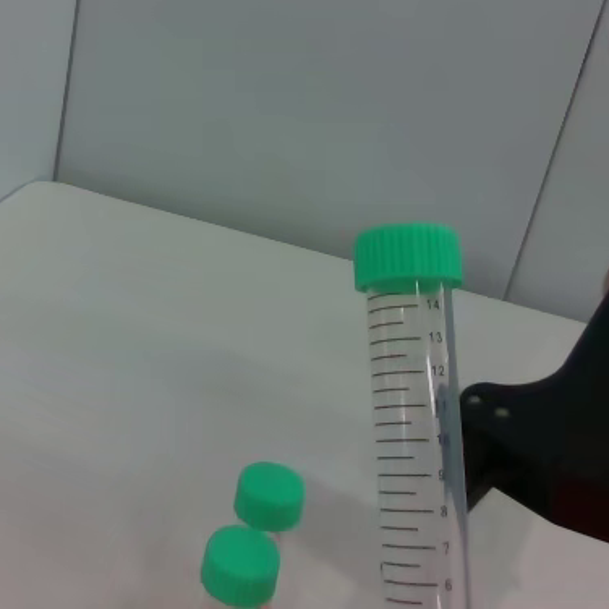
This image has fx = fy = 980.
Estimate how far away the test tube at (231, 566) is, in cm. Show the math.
True span: about 2.1 cm
Endpoints: (201, 566), (279, 566)
Span in the image = 279 - 201 = 78 px
Depth = focal length * true span / span in the image = 980 * 2.1 / 78 = 26.4 cm
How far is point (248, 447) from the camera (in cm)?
52.2
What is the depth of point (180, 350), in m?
0.60
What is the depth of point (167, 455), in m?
0.50
